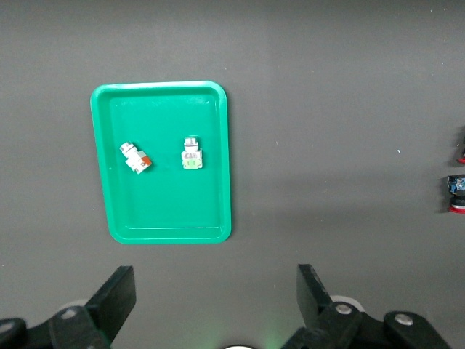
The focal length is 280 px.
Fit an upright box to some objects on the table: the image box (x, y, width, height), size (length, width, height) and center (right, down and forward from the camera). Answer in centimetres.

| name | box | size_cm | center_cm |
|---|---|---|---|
| green plastic tray | [91, 81, 140, 163] | [33.0, 26.2, 2.8] | [-13.8, -1.4, 58.1] |

